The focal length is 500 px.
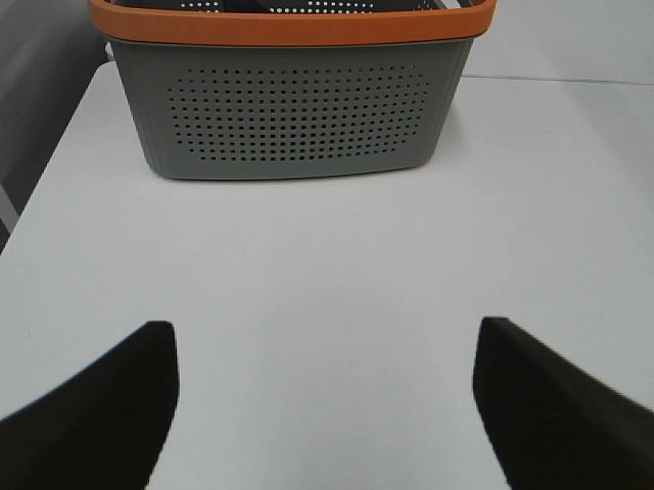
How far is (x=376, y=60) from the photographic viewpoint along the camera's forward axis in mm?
462

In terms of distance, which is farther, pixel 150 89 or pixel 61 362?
pixel 150 89

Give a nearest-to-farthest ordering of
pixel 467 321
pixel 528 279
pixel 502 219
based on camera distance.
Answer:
pixel 467 321 → pixel 528 279 → pixel 502 219

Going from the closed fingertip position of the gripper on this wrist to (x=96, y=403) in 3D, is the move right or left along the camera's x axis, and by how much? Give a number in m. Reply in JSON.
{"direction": "left", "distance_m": 0.037}

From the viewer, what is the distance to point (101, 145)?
0.589m

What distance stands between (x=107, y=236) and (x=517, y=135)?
1.651ft

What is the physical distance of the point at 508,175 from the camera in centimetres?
59.9

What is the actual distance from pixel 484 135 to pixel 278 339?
39.2cm

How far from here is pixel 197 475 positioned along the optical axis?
1.172 ft

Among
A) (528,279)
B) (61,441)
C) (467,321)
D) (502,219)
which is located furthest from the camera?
(502,219)

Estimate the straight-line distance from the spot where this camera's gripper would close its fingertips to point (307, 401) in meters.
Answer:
0.298

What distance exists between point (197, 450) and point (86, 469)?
322 mm

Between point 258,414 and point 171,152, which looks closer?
point 258,414

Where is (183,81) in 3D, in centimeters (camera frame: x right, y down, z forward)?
(-12.7, -12.7, 45.3)

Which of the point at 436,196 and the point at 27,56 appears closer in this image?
the point at 436,196

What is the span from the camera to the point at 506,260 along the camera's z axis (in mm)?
509

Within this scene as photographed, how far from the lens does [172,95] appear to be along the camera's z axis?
0.464 m

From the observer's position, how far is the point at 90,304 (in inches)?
17.49

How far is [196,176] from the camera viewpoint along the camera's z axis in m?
0.545

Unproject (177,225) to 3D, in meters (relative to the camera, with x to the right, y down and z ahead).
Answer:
(-0.150, 0.002, 0.513)

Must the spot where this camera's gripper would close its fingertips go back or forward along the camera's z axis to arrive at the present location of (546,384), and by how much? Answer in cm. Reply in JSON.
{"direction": "back", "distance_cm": 3.2}

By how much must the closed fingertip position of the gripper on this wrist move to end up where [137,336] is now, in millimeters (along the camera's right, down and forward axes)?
(-39, -8, -14)

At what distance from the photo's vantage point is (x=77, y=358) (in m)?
0.410

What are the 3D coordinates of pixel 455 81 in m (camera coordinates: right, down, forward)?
(0.132, -0.143, 0.513)

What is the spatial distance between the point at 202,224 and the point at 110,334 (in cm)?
14.0

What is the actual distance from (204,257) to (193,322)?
2.80 inches

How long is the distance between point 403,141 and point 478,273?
0.163 m
